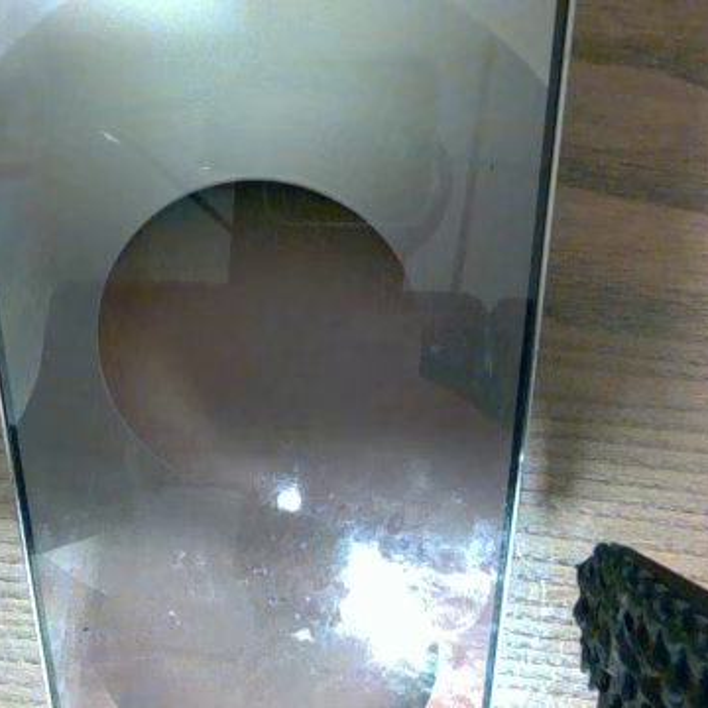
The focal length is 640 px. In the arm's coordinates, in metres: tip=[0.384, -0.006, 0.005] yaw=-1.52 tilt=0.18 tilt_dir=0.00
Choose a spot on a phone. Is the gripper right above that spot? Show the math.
Phone: at (268, 394)
Going straight down, the gripper lands at: (275, 553)
Gap right in the picture ≈ -0.001 m
Gap up in the picture ≈ 0.026 m
Picture right, in the arm's axes = (cos(yaw), sin(yaw)) = (cos(-1.52), sin(-1.52)) = (0.051, -0.999)
Picture up, in the arm's axes = (-sin(yaw), cos(yaw)) = (0.999, 0.051)
Move = gap right × picture right + gap up × picture up = -0.001 × (0.051, -0.999) + 0.026 × (0.999, 0.051) = (0.026, 0.002) m
New position = tip + move = (0.384, -0.006) + (0.026, 0.002) = (0.410, -0.004) m
Distance to move = √(0.026² + 0.002²) = 0.026 m
Lined up (within 0.02 m)? 0.026 ≥ 0.02, so no
